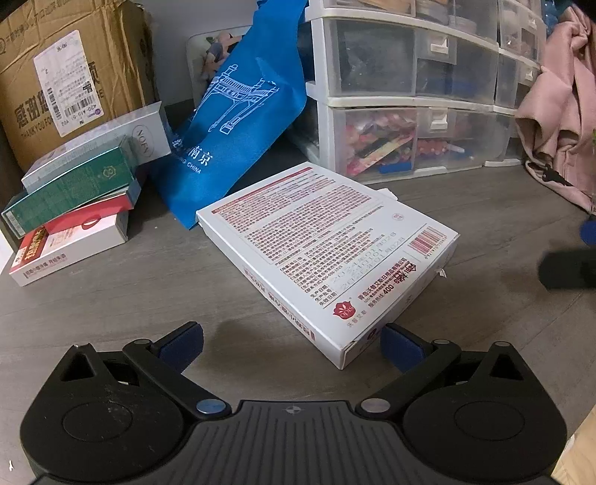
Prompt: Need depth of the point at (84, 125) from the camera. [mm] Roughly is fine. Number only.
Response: 242

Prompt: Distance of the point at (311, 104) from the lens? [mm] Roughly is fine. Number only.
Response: 269

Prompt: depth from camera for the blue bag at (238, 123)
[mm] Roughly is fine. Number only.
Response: 266

